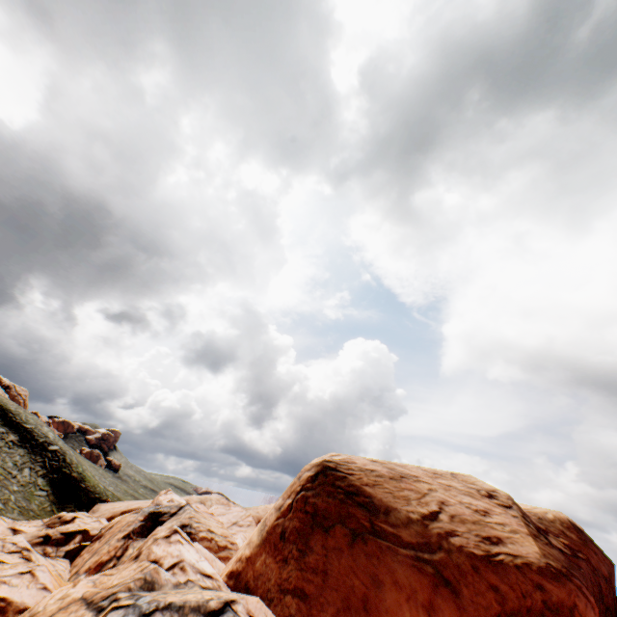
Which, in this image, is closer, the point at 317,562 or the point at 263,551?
the point at 317,562

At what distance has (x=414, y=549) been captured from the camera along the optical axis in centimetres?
887

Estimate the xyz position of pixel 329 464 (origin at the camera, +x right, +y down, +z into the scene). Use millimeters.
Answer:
(764, 5741, 11375)

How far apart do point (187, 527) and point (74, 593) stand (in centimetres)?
963

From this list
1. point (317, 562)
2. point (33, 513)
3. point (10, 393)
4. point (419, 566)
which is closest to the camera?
point (419, 566)

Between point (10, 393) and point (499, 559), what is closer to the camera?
point (499, 559)

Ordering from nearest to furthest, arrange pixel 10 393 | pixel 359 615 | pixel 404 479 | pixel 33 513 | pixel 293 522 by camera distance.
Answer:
pixel 359 615, pixel 293 522, pixel 404 479, pixel 33 513, pixel 10 393

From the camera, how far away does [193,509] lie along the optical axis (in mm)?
20422

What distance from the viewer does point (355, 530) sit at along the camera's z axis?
929cm

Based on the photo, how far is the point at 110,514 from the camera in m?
30.9

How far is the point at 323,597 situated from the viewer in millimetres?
8445

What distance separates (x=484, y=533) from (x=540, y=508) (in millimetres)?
11979

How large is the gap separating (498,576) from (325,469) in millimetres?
5539

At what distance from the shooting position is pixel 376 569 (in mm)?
8406

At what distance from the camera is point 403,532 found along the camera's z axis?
30.4ft

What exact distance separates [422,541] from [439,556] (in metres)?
0.51

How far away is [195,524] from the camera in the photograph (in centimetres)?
1862

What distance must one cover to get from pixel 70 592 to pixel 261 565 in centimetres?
611

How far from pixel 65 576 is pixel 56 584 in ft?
21.5

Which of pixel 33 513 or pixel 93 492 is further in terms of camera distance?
pixel 93 492

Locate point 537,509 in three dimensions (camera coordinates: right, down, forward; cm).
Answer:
(1288, 1131, 1736)

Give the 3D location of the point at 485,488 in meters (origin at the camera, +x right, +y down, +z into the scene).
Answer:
(7.85, 7.98, 13.69)

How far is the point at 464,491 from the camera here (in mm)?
12664
